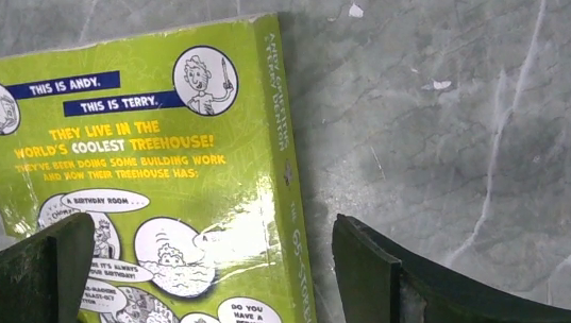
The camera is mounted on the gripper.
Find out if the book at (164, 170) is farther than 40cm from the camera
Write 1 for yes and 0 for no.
0
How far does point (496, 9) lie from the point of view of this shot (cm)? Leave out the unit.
14.3
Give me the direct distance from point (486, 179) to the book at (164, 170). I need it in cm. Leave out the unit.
11.0
